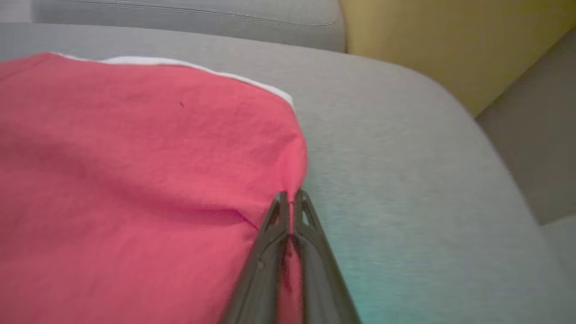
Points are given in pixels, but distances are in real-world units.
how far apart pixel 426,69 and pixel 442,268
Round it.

roughly 35 centimeters

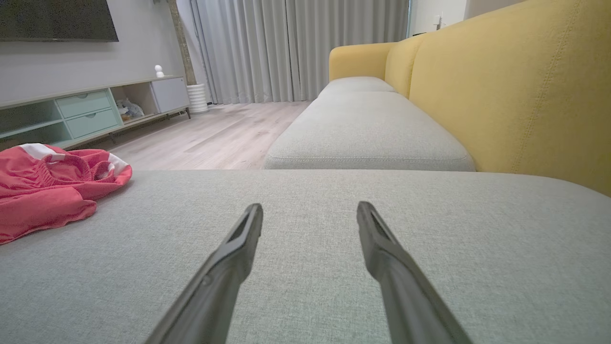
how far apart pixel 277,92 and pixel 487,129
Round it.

roughly 339 centimeters

